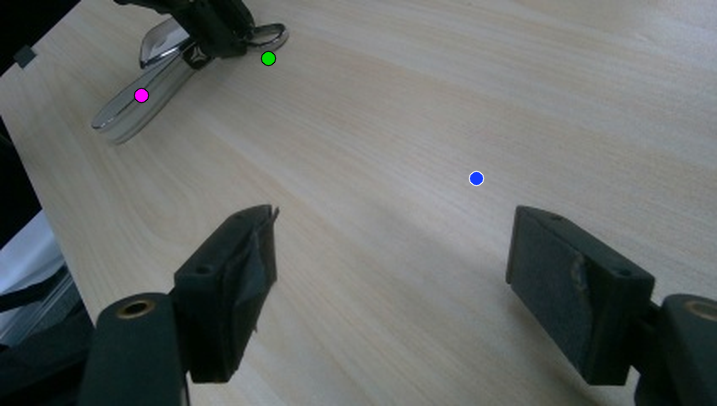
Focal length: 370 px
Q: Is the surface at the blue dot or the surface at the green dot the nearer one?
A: It's the surface at the blue dot.
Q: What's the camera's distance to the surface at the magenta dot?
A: 240mm or so.
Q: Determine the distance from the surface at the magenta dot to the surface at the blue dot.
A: I'd say 221mm.
